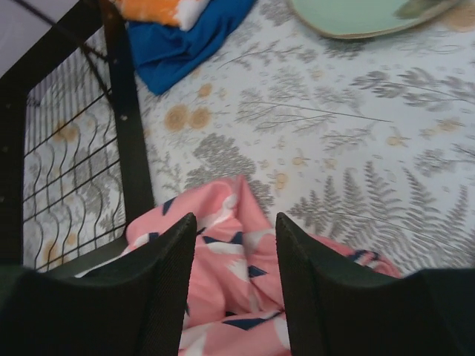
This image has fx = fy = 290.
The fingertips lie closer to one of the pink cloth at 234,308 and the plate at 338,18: the pink cloth.
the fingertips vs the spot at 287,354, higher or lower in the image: Higher.
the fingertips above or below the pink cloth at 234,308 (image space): Above.
